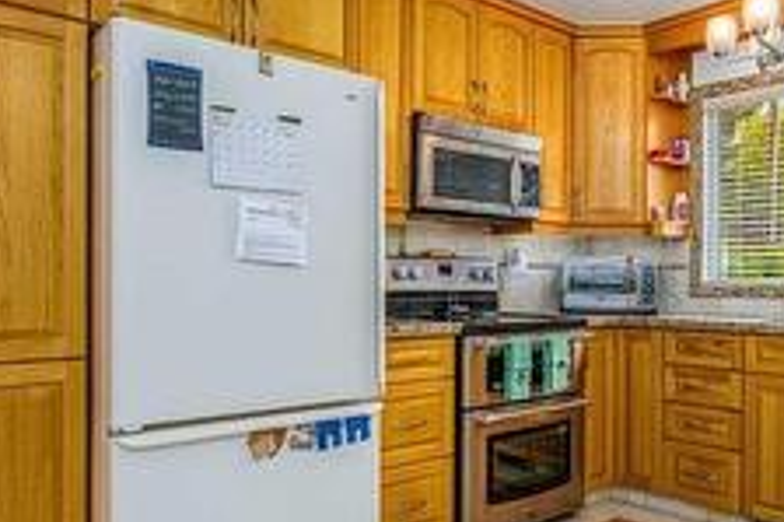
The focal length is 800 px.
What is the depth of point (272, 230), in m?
2.214
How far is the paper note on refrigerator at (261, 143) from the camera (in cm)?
216.8
